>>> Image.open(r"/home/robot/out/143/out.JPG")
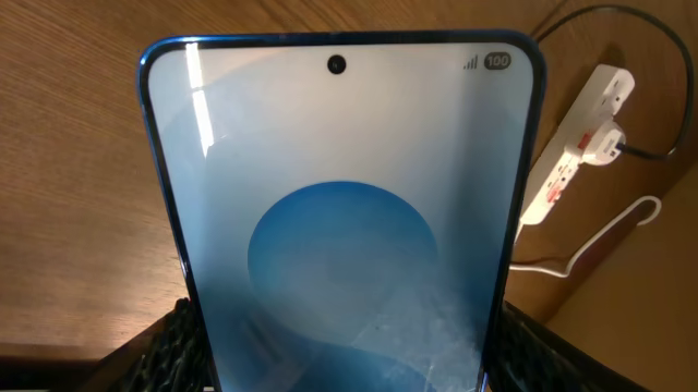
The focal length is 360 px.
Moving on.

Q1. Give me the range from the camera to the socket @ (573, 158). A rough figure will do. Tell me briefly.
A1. The depth is 43 cm.

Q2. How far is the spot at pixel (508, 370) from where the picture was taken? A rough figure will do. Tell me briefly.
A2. Depth: 8 cm.

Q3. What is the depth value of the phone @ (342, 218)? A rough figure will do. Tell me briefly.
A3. Around 8 cm.

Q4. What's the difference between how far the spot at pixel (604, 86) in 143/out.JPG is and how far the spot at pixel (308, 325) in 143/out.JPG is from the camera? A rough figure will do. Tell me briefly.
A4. Something like 31 cm.

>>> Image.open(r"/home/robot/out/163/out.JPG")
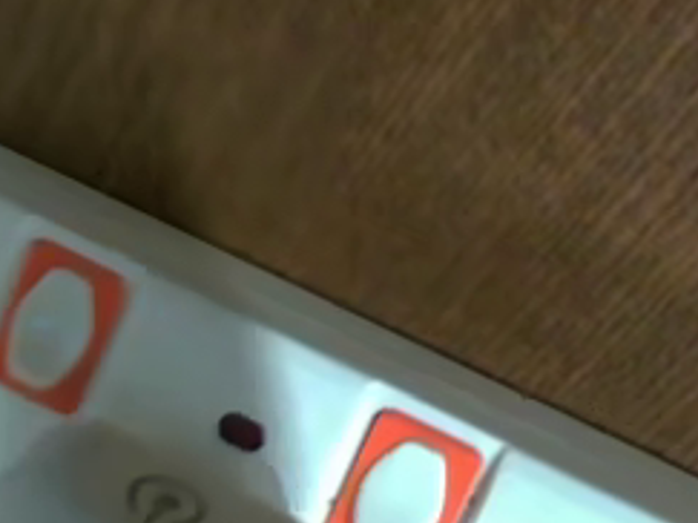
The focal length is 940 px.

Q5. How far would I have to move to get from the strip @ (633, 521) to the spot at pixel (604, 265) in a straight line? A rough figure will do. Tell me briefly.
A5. Around 4 cm, point to point.

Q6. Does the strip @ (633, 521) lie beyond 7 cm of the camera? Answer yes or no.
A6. yes

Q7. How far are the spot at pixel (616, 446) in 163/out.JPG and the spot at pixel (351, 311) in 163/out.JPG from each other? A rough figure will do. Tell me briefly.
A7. Roughly 4 cm.

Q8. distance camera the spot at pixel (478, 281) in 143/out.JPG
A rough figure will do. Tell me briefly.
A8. Somewhere near 8 cm.

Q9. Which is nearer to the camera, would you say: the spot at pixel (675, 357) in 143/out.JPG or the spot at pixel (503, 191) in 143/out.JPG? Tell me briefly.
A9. That would be the spot at pixel (503, 191) in 143/out.JPG.

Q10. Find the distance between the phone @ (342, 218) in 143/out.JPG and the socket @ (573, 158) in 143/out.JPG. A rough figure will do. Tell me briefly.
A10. Roughly 45 cm.

